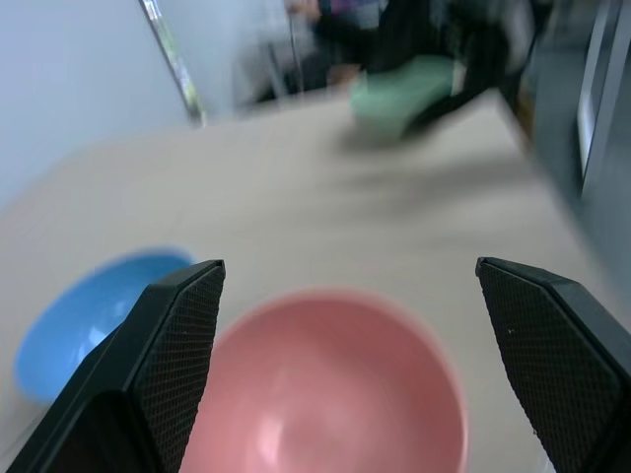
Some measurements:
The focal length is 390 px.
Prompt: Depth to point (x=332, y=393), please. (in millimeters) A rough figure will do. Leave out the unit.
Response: 232

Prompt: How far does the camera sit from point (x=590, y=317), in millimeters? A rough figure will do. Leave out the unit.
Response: 66

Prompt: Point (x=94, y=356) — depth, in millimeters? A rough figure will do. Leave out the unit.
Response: 62

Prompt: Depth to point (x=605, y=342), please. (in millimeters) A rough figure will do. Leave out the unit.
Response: 61

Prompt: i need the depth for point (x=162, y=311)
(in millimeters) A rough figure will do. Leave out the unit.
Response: 68

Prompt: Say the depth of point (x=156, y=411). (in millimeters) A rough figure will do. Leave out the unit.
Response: 61

